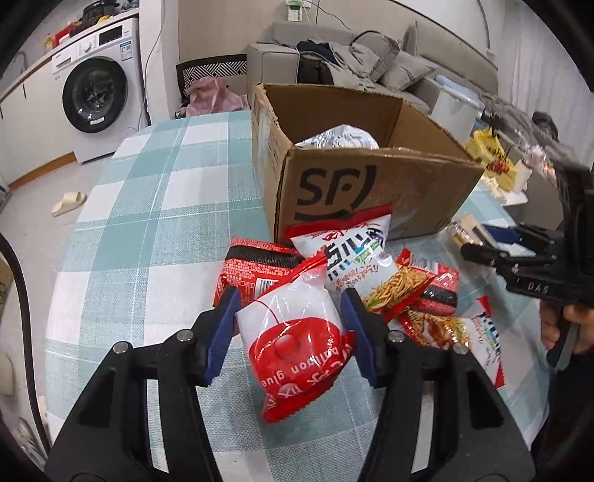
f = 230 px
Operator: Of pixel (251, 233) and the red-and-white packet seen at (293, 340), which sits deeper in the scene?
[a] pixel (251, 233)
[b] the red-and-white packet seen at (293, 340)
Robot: a
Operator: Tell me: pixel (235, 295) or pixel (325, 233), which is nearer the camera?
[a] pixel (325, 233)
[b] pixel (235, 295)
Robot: b
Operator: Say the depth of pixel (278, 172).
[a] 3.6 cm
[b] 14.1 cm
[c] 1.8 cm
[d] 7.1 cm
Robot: b
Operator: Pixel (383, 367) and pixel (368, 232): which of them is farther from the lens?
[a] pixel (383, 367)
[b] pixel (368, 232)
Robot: b
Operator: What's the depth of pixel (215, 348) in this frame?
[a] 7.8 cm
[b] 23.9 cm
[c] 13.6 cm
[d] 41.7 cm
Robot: a
